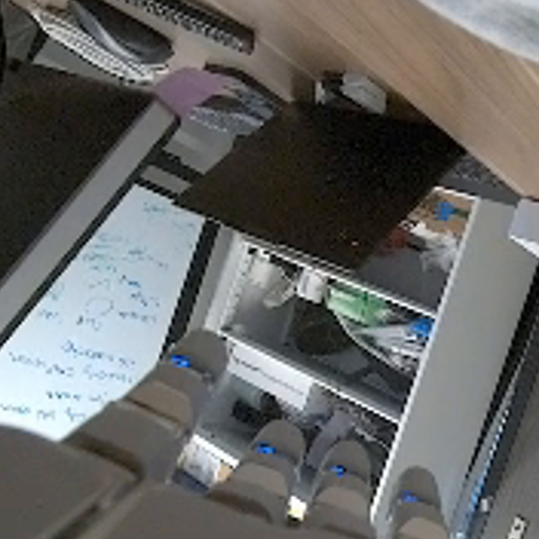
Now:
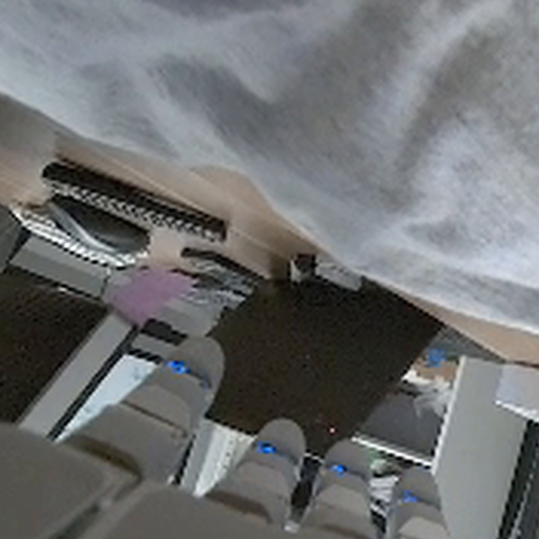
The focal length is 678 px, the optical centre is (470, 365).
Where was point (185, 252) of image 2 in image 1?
[208, 67]
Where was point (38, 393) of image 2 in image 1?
[87, 175]
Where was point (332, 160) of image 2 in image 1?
out of view
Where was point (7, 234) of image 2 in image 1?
[28, 34]
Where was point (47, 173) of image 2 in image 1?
out of view
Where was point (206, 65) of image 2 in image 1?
out of view
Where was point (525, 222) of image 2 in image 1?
out of view
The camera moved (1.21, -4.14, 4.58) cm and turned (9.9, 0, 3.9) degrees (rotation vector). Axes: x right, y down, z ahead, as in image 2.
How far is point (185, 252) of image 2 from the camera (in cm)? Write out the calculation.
Same point in image 1: (208, 67)
Lens distortion: small, but non-square pixels can throw off triangulation
Estimated depth ≈ 86.3 cm
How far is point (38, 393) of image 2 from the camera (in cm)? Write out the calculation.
Same point in image 1: (87, 175)
Lens distortion: small, but non-square pixels can throw off triangulation
Estimated depth ≈ 45.7 cm
